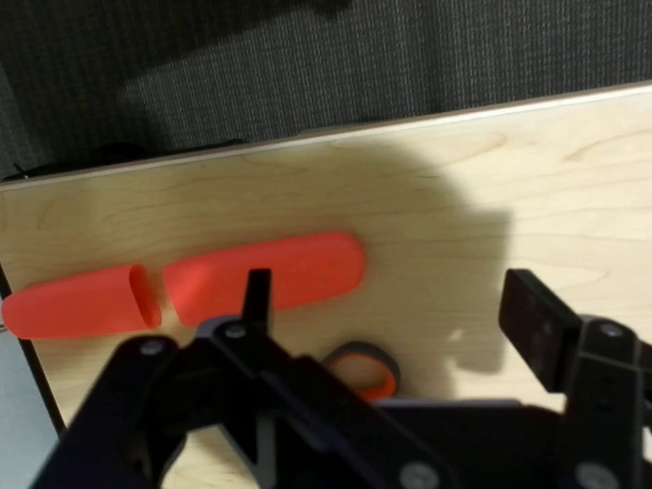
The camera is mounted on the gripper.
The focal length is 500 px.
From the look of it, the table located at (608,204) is 254 mm from the camera.
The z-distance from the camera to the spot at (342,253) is 266 mm.
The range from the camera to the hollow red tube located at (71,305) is 301 mm.
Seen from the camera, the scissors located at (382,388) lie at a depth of 305 mm.
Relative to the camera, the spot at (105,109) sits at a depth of 1126 mm.
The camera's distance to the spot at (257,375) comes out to 95 mm.
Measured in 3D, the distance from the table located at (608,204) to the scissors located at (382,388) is 158 mm.
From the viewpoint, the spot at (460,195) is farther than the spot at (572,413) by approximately 178 mm.
